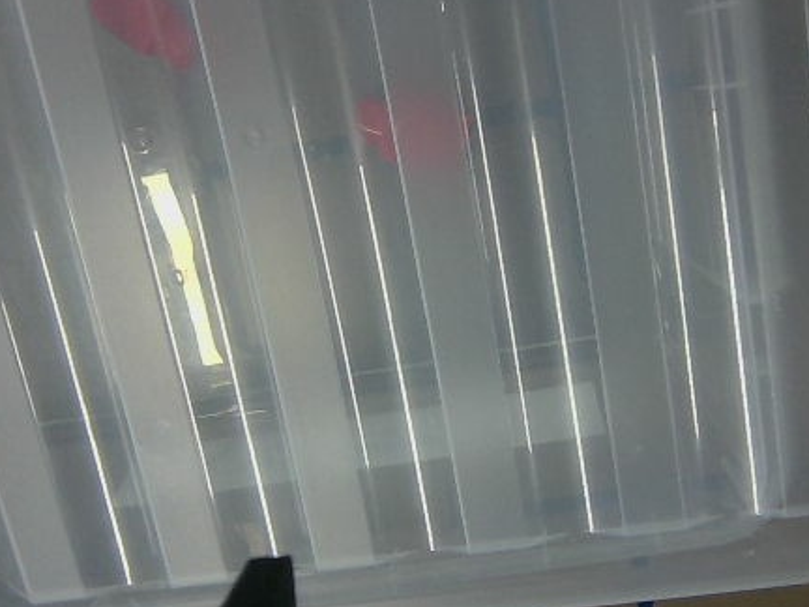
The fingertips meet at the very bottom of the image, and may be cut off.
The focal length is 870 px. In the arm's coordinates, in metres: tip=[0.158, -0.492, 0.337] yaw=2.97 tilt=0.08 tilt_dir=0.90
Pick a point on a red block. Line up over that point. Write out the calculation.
Red block: at (139, 15)
Going straight down, the gripper lands at: (541, 340)
Gap right in the image ≈ -0.143 m
Gap up in the image ≈ 0.120 m
Image right, in the arm's axes = (cos(yaw), sin(yaw)) = (cos(2.97), sin(2.97)) = (-0.985, 0.171)
Image up, in the arm's axes = (-sin(yaw), cos(yaw)) = (-0.171, -0.985)
Move = gap right · image right + gap up · image up = -0.143 · (-0.985, 0.171) + 0.120 · (-0.171, -0.985) = (0.120, -0.143) m
Target = tip + move = (0.158, -0.492) + (0.120, -0.143) = (0.278, -0.635) m
Distance to move = √(0.120² + (-0.143)²) = 0.187 m
Already lined up (within 0.02 m)? 0.187 ≥ 0.02, so no
